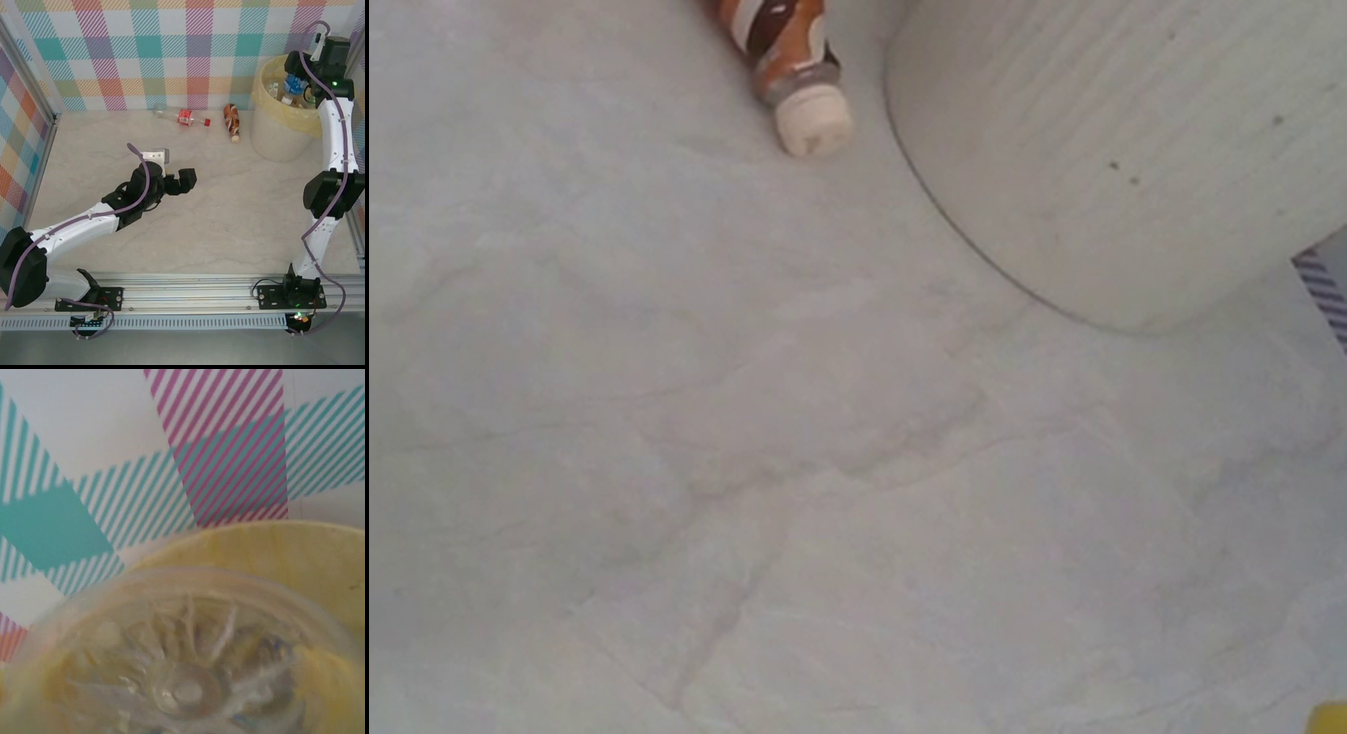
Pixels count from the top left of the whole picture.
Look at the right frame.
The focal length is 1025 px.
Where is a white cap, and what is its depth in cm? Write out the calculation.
Position in the image: (815, 121)
Edges: (784, 137), (849, 104)
Apparent span = sqrt((849 - 784)^2 + (137 - 104)^2) = 73 px
Real span: about 3.1 cm
Depth = focal length * real span / apparent span = 1025 * 3.1 / 73 = 43.5 cm
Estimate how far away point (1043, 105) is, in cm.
42.7
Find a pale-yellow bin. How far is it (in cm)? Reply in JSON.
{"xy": [1205, 34], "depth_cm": 37.2}
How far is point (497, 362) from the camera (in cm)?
32.8
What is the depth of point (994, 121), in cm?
44.7
